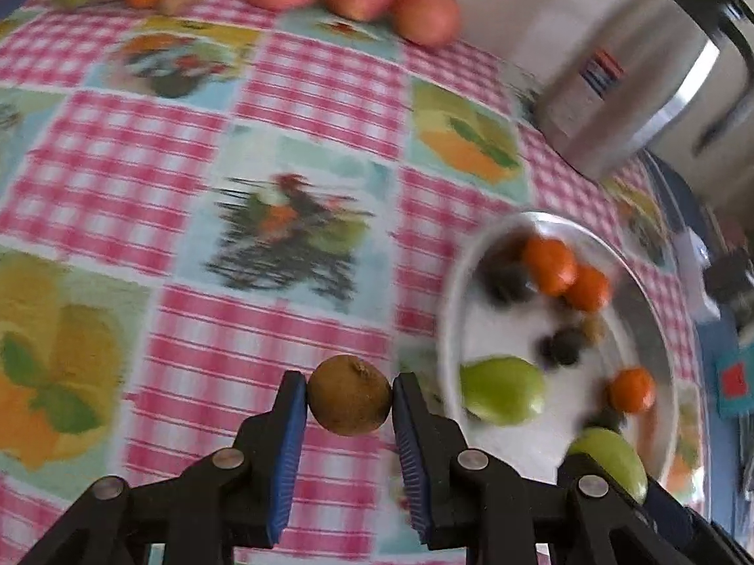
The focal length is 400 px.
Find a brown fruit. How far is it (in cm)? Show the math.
Location: (350, 396)
Endpoints: (310, 377), (387, 416)
Apparent size = sqrt((387 - 310)^2 + (416 - 377)^2) = 86 px
Actual size: about 2.6 cm
Distance from the camera = focal length * actual size / apparent size = 400 * 2.6 / 86 = 12.1 cm
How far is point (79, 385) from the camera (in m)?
0.157
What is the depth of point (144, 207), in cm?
20.6
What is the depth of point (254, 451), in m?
0.079
